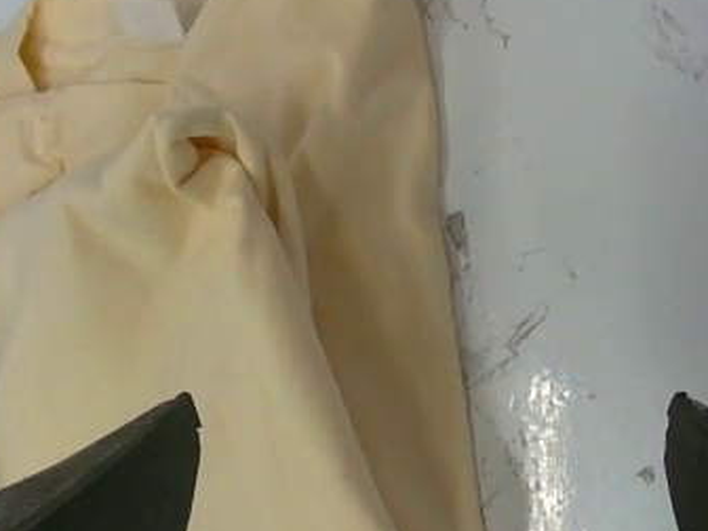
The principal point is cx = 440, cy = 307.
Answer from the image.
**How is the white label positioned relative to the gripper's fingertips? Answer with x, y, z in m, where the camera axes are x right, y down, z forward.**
-0.108, -0.128, 0.156

